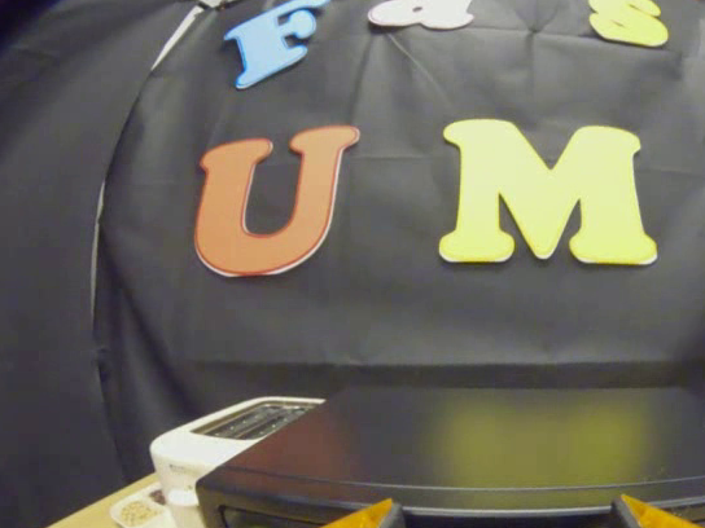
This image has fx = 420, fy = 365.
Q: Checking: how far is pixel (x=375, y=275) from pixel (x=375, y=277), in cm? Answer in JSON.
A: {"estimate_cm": 0.4}
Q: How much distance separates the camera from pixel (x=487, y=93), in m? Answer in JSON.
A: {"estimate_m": 0.731}
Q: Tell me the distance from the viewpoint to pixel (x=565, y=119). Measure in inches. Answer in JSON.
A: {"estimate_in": 26.8}
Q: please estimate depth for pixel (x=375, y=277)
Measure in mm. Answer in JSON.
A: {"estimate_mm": 627}
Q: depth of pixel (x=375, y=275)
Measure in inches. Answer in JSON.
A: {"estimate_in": 24.8}
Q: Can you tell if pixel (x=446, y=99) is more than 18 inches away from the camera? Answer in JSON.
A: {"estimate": true}
